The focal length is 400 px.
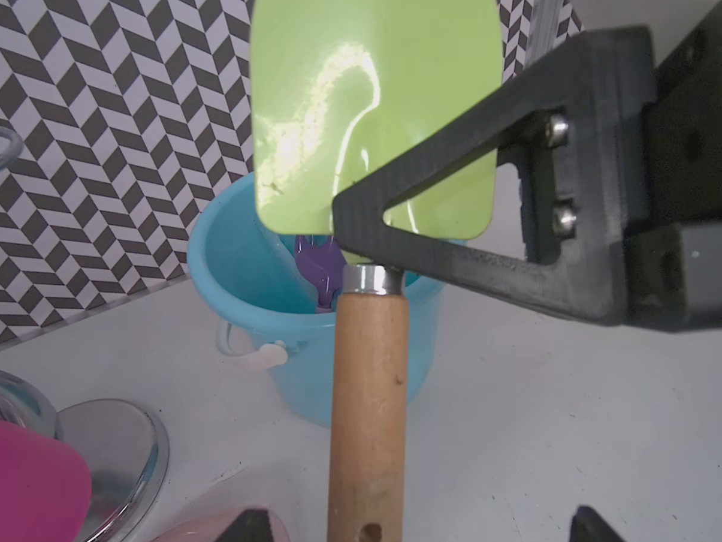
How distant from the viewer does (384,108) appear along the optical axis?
128mm

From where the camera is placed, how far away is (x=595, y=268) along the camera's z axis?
0.313 ft

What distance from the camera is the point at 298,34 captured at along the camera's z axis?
117mm

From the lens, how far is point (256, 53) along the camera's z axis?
0.117 m

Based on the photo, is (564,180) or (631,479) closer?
(564,180)

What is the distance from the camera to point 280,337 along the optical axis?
265mm

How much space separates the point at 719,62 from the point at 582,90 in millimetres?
27

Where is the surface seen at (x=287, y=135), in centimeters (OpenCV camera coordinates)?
(-2.2, -3.9, 12.7)

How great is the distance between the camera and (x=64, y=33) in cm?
41.7

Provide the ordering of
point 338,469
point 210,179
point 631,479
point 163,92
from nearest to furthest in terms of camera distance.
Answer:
1. point 338,469
2. point 631,479
3. point 163,92
4. point 210,179

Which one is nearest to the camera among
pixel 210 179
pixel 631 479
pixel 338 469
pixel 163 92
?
pixel 338 469

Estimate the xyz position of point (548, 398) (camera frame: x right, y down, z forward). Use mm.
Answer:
(191, 121, 396)

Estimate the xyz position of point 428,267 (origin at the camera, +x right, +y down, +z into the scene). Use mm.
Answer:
(20, -1, 113)

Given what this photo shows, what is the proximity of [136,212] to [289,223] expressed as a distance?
487 mm

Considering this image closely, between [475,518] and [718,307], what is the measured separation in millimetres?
316

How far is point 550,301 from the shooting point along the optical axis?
10.1cm

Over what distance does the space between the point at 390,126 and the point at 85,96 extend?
1.511 ft

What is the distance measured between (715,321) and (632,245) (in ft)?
0.076

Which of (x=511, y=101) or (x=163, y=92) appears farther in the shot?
(x=163, y=92)

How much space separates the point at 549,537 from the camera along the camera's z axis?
313 mm

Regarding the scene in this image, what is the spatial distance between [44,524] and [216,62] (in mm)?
445

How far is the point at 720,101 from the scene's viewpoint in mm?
72

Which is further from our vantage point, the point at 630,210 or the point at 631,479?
the point at 631,479
